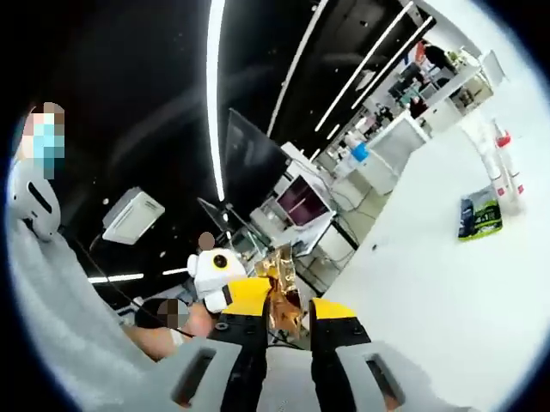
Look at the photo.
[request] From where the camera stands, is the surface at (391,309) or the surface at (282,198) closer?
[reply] the surface at (391,309)
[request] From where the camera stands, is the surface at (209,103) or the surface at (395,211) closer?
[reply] the surface at (395,211)
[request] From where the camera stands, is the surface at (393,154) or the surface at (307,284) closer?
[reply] the surface at (393,154)
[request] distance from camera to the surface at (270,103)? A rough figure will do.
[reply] 2.98m
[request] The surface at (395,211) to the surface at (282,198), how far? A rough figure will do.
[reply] 0.61m
